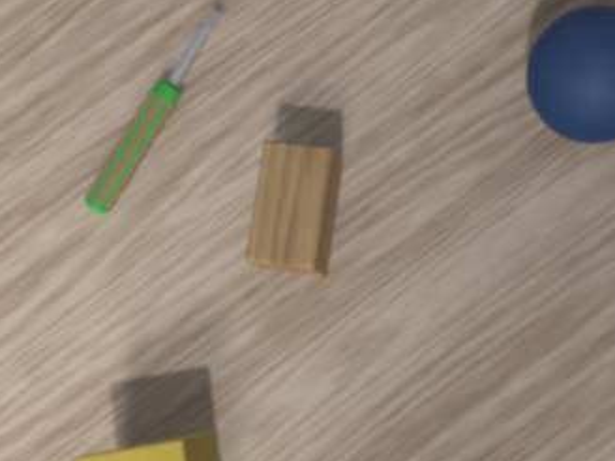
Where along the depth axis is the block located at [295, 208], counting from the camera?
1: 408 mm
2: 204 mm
1

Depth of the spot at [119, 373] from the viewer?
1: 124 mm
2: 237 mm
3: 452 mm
3

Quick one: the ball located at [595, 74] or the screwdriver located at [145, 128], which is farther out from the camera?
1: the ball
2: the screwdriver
2

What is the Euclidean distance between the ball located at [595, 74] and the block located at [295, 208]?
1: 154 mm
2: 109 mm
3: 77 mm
1

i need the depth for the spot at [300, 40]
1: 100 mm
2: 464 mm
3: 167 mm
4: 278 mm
2

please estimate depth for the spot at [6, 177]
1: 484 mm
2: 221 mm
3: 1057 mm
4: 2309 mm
1

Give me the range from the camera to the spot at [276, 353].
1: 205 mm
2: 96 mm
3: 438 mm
3

